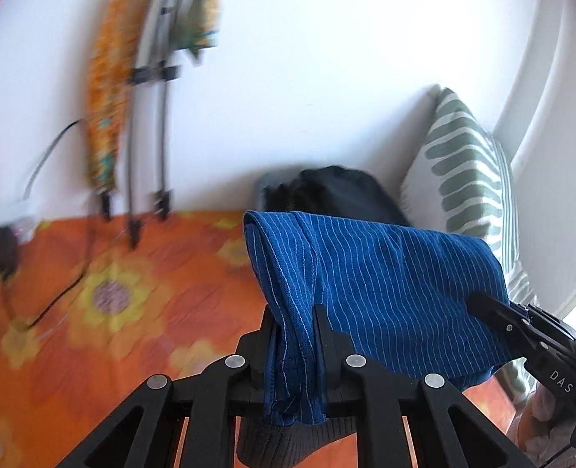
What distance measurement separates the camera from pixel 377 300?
14.2 centimetres

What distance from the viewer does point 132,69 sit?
20.2 centimetres

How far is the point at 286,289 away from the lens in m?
0.105

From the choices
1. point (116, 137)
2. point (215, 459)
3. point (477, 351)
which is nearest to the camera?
point (215, 459)

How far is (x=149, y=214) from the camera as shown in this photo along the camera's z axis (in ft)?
1.335

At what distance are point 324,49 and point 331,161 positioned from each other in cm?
23.5

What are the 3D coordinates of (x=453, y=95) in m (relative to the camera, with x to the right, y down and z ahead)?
(0.394, -0.341, 0.454)

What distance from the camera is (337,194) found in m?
0.395

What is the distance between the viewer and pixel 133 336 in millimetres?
240

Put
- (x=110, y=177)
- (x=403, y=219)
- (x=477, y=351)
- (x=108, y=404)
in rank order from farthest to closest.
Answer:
(x=403, y=219)
(x=110, y=177)
(x=108, y=404)
(x=477, y=351)

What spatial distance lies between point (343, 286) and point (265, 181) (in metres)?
0.356

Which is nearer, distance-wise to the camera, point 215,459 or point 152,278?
point 215,459

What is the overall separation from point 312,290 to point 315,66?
15.67 inches

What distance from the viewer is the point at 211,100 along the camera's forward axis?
34.2cm

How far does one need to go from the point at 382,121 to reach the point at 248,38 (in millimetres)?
337

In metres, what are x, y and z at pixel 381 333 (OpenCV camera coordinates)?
(0.054, 0.057, 0.132)

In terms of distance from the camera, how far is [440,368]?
0.122 meters

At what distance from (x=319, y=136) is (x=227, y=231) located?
247 mm

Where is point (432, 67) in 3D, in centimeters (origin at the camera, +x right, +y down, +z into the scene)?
(33.4, -39.9, 43.7)

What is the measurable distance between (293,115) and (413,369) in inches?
16.35

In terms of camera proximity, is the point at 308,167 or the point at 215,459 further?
the point at 308,167

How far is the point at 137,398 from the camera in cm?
5.6

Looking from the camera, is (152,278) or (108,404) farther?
(152,278)
